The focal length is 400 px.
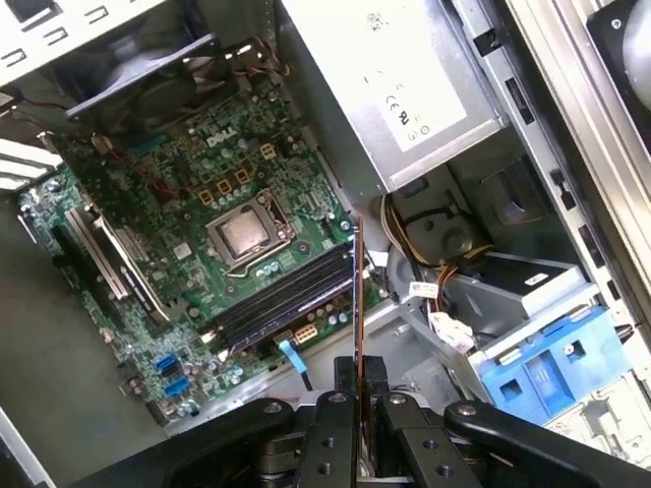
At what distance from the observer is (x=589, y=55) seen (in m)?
0.399

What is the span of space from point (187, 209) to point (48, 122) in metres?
0.122

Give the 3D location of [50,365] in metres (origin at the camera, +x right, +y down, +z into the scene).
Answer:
(-0.201, 0.085, 0.289)

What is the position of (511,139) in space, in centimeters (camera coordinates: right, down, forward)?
(10.9, -6.4, 23.6)

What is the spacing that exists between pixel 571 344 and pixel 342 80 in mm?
201

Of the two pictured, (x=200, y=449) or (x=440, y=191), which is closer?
(x=200, y=449)

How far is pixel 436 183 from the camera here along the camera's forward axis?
0.383 metres

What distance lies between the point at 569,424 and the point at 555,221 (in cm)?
12.3

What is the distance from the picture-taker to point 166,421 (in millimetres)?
366

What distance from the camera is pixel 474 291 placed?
304 millimetres

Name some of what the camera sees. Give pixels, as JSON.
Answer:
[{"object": "ram", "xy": [359, 289]}]

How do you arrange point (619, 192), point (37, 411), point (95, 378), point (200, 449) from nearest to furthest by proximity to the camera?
1. point (200, 449)
2. point (619, 192)
3. point (37, 411)
4. point (95, 378)

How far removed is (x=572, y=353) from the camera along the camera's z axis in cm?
23.5

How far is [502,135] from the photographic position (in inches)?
9.58

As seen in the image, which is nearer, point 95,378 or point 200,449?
point 200,449

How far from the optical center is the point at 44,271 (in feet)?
1.106

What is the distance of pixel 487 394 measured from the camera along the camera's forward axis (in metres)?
0.233

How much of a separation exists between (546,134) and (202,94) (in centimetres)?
22.1
